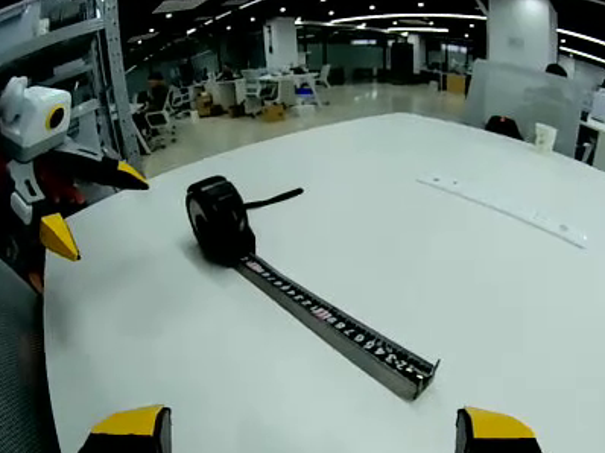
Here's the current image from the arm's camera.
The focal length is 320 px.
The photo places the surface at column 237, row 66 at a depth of 5.59m.
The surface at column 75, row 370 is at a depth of 0.22m.
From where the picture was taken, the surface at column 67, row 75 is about 1.51m away.
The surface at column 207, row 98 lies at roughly 5.15m from the camera.
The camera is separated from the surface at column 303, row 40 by 5.29m.
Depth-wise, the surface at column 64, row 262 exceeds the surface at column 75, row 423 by 0.22m.
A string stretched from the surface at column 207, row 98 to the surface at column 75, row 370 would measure 5.67m.
